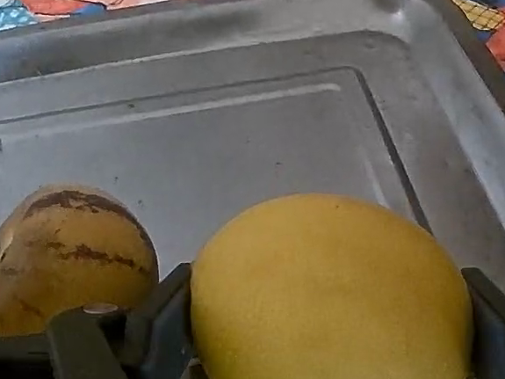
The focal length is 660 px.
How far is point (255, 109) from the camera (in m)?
0.235
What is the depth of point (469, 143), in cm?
21.4
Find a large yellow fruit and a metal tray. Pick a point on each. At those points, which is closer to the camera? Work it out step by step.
Large yellow fruit: at (329, 315), depth ≈ 10.7 cm
Metal tray: at (198, 112), depth ≈ 23.5 cm
Depths: 10.7 < 23.5
Answer: large yellow fruit
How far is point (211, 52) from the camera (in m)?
0.259
